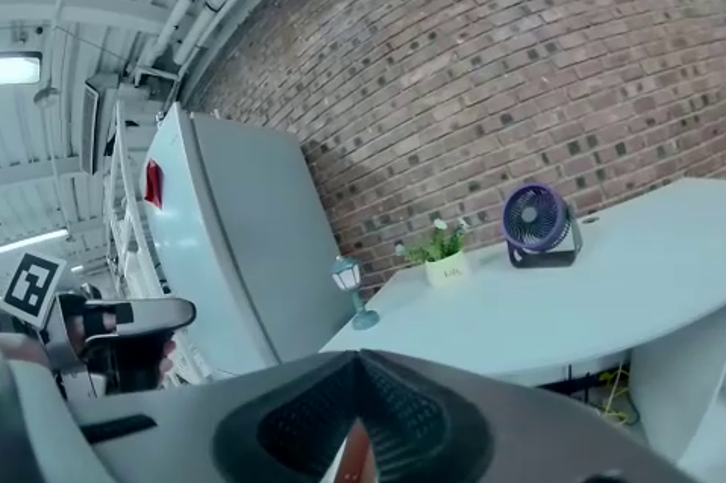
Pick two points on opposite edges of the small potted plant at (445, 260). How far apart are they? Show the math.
Real size ≈ 13.5 cm
Edges: (430, 237), (457, 279)
Apparent size = √((457 − 430)² + (279 − 237)²) = 50 px
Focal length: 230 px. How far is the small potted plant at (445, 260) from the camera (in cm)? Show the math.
Depth = focal length × real size / apparent size = 230 × 13.5 / 50 = 62.1 cm
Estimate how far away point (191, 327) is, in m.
0.732
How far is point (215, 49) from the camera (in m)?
1.204
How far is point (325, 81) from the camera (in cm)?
90.8
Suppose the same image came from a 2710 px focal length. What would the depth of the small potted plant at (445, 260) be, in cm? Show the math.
Depth = focal length × real size / apparent size = 2710 × 13.5 / 50 = 731.7 cm
